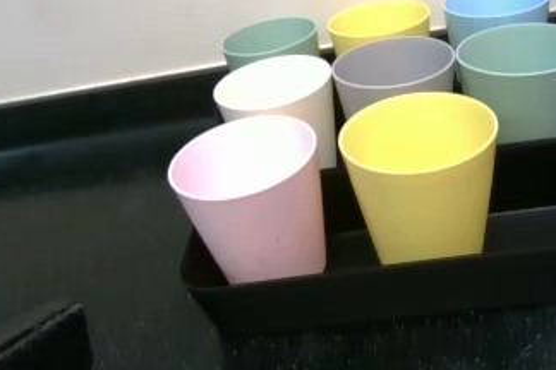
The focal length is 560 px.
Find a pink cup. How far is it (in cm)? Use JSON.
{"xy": [242, 170], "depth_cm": 31.2}
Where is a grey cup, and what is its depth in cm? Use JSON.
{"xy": [402, 65], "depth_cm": 39.5}
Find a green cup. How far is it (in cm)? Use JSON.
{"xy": [548, 48], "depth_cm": 36.2}
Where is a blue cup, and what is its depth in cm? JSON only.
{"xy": [467, 7], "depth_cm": 41.0}
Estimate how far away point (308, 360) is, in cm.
28.1
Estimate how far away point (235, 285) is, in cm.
27.4
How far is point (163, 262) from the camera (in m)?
0.373
